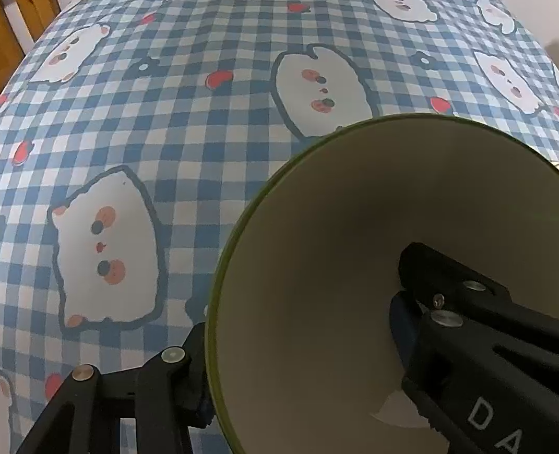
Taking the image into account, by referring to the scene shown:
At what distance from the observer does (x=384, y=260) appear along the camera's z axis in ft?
0.378

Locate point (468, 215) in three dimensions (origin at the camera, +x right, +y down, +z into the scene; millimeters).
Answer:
(70, -4, 105)

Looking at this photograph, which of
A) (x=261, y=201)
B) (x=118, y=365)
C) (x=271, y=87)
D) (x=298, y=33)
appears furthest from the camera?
(x=298, y=33)

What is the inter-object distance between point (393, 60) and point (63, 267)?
309 mm

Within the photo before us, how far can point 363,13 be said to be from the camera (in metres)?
0.282

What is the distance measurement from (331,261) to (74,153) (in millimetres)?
204

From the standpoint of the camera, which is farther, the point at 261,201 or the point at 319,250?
the point at 319,250

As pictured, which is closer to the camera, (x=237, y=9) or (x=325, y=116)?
(x=325, y=116)

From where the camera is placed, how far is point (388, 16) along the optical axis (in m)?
0.285

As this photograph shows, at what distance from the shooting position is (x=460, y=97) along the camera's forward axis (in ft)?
0.780

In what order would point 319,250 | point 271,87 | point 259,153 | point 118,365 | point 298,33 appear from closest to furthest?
point 319,250 < point 118,365 < point 259,153 < point 271,87 < point 298,33

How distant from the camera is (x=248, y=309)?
81 mm

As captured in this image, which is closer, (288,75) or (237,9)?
(288,75)

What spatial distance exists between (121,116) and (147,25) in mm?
129

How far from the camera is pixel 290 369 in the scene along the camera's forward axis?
92mm

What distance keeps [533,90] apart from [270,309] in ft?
1.263

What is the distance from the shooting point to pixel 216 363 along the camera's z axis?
0.222ft

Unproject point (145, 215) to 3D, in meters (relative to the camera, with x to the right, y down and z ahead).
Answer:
(-0.082, -0.006, 0.184)

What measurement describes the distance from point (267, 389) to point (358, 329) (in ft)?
0.150

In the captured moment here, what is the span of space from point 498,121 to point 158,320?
308mm

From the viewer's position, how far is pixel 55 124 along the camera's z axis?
209 mm

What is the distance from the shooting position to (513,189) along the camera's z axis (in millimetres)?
91

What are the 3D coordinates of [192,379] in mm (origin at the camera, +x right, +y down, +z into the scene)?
(-24, 40, 76)
